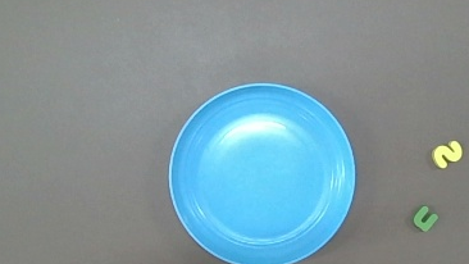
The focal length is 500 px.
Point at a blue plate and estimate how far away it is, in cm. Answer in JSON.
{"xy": [262, 164], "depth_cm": 54.4}
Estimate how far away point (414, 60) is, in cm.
54.6
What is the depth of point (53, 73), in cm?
52.9
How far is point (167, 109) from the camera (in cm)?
53.9
